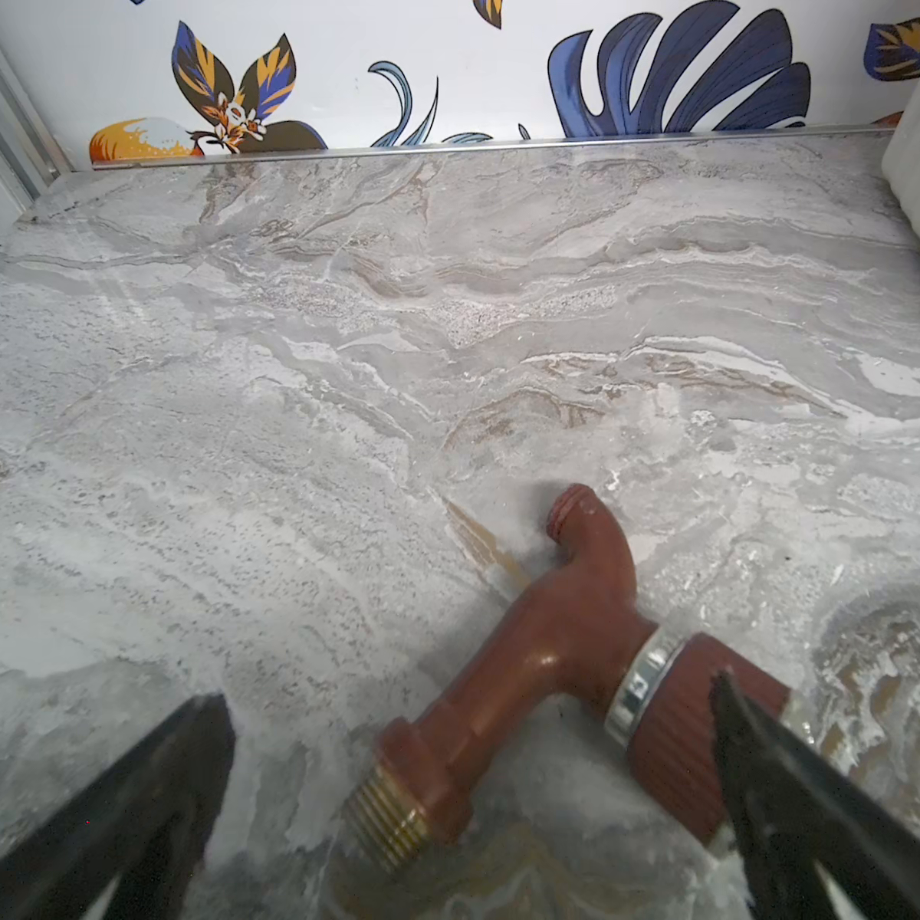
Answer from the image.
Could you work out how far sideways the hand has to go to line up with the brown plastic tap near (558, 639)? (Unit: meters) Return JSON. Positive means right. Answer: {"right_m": 0.023}
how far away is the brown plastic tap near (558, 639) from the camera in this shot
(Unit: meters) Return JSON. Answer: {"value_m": 0.136}
